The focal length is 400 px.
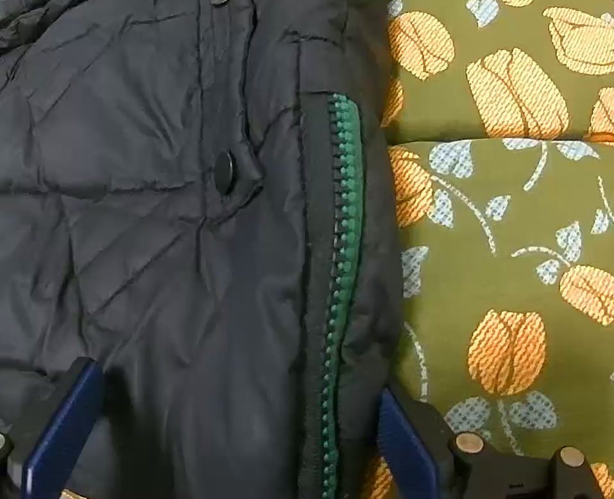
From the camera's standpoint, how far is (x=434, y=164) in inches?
6.20

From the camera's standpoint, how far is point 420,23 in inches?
6.82

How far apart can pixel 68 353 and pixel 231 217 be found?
7.7cm

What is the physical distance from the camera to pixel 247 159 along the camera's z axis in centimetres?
12.5

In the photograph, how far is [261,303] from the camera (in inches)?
3.78

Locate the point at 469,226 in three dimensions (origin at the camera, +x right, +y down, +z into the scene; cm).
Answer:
(6.3, -0.9, 14.4)

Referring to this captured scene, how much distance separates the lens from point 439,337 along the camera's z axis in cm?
13.2

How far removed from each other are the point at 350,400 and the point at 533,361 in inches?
2.66

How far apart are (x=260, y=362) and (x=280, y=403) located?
1.1cm

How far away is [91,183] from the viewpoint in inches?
6.34

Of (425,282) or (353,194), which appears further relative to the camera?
(425,282)

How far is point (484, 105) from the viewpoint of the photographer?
15.8 cm

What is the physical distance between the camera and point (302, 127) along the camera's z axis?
10.5 cm

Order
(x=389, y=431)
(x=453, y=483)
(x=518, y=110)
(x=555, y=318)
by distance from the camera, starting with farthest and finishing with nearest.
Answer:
1. (x=518, y=110)
2. (x=555, y=318)
3. (x=389, y=431)
4. (x=453, y=483)

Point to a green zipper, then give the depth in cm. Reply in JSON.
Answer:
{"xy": [342, 220], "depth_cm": 9.9}

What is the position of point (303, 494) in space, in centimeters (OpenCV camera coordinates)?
(0.2, 6.2, 8.7)

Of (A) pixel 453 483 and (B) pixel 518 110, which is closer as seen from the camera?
(A) pixel 453 483

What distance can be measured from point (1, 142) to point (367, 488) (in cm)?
25.7
